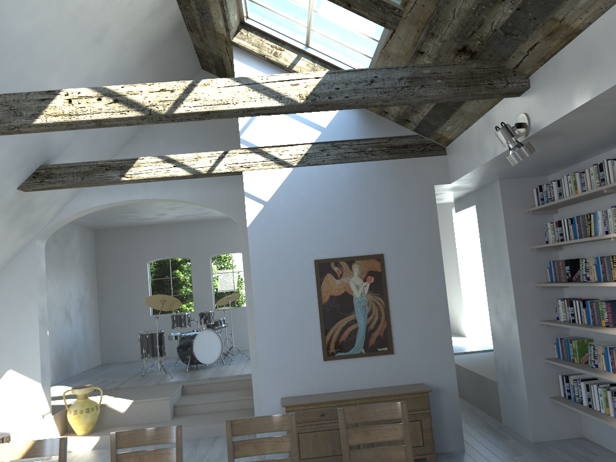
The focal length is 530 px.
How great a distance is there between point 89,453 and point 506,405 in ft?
16.6

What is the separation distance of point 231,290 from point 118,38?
7.65 m

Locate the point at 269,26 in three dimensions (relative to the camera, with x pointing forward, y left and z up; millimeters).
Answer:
(5661, 412, 2174)

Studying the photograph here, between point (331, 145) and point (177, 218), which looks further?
point (177, 218)

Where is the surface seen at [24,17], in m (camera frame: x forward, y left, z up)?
(3.91, 2.08, 1.56)

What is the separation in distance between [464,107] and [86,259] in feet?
29.8

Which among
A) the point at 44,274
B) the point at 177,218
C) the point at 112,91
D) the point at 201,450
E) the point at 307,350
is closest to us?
the point at 112,91

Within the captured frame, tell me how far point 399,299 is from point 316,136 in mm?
1941

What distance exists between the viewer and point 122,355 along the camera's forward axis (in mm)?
11643

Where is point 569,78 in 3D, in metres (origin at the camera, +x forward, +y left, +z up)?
(3.34, -1.64, 0.95)

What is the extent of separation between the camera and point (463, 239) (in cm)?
1060

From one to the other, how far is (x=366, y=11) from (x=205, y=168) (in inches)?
97.1

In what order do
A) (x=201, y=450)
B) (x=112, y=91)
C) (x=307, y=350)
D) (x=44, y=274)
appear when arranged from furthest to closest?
(x=44, y=274) > (x=201, y=450) > (x=307, y=350) > (x=112, y=91)

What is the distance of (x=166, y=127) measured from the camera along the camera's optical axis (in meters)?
6.96

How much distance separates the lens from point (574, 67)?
10.7 ft

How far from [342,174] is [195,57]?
2.55 metres

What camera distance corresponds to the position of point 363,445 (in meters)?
5.12

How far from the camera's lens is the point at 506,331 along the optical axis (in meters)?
5.93

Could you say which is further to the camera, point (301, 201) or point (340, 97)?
point (301, 201)

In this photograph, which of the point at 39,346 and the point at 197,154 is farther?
the point at 39,346

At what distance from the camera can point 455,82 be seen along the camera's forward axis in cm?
381

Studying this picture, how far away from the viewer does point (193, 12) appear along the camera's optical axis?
5.45m

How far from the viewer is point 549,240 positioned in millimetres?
5554
